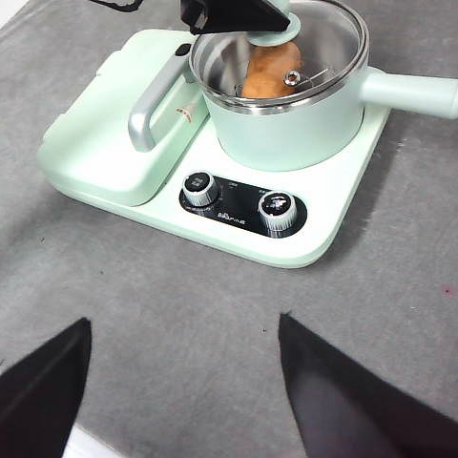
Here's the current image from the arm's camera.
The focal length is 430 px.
- Quick one: left or right to back the gripper off from the lid near (332,40)?
- left
- In this image, should the gripper shift left or right to widen the gap between itself and the orange-brown potato near (271,62)?
- left
- Does forward motion of 600 mm put the gripper's fingertips on the far side of the point level with the orange-brown potato near (271,62)? Return a boolean.
- true
